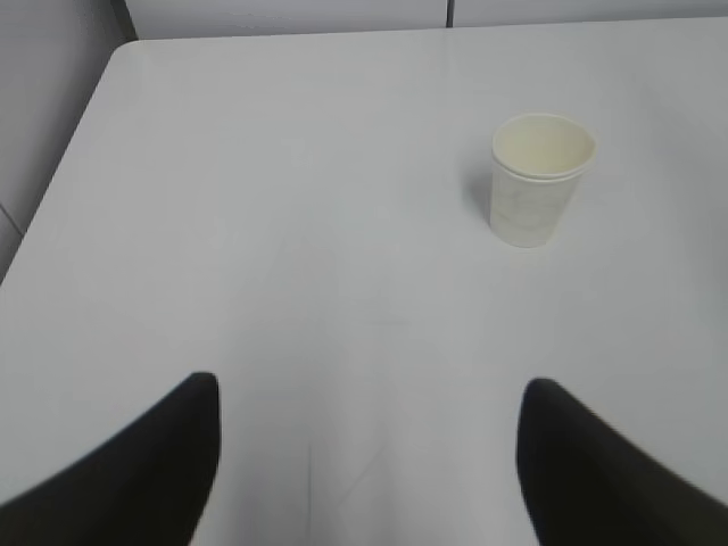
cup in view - 1
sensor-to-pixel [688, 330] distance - 0.386 meters
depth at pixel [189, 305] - 0.418 meters
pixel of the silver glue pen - Not visible
